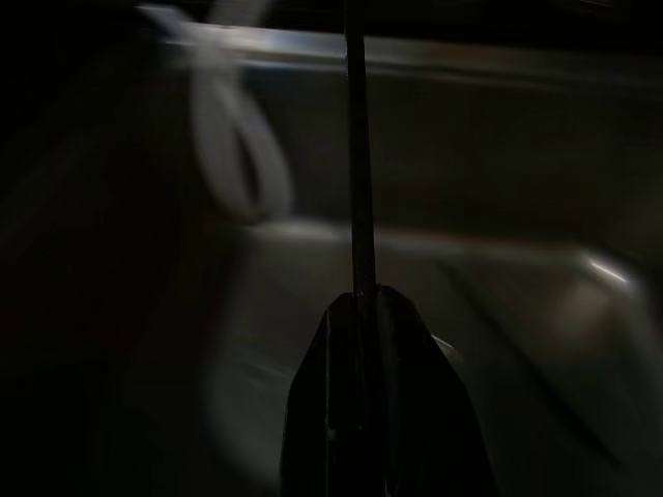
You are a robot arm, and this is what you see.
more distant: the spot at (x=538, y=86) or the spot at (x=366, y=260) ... the spot at (x=538, y=86)
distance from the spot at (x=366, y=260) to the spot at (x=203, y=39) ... 27.0cm
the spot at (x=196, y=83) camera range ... 31.8cm
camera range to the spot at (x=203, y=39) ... 30.6cm
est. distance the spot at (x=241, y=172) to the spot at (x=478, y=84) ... 20.4cm
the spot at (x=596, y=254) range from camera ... 39.5cm
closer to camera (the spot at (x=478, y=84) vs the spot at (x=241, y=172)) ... the spot at (x=478, y=84)
